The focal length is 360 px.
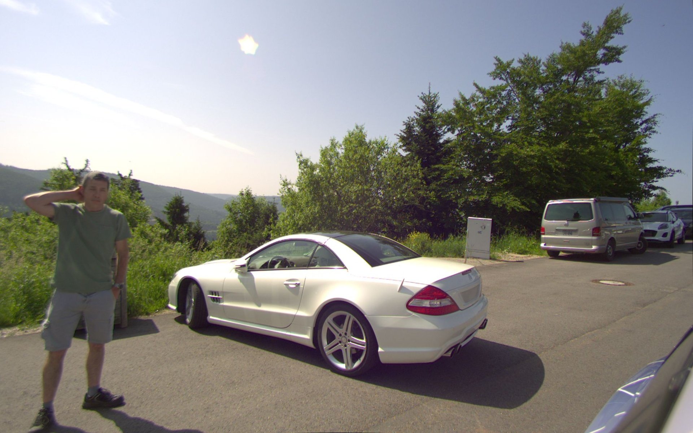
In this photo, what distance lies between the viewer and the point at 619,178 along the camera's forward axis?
20711 mm

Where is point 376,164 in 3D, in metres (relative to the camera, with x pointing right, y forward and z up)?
(1.58, 16.08, 2.08)

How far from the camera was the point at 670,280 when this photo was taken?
25.9ft

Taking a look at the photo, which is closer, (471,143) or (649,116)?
(471,143)

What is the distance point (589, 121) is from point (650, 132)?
980cm

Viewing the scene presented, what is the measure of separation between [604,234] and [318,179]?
1205cm

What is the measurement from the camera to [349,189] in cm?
1508

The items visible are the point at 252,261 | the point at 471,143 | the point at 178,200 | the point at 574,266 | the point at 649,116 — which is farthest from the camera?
the point at 178,200

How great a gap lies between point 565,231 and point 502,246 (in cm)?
282

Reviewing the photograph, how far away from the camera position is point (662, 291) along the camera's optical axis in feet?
22.3

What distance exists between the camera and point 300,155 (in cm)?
1738

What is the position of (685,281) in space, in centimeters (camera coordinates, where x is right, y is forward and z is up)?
(735, 767, -144)

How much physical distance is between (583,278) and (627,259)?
460cm

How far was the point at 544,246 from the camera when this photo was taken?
1218 centimetres

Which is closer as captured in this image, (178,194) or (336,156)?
(336,156)

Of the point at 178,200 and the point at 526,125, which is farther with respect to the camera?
the point at 178,200

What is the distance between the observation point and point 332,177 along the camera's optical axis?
17486 mm

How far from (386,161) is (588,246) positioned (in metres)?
9.41

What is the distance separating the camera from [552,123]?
1829cm

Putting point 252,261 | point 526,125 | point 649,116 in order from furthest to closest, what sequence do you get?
point 649,116 → point 526,125 → point 252,261

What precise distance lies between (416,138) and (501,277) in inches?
460

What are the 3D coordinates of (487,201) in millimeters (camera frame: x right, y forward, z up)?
(7814, 19275, 548)

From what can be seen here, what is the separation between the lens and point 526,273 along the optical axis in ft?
29.4
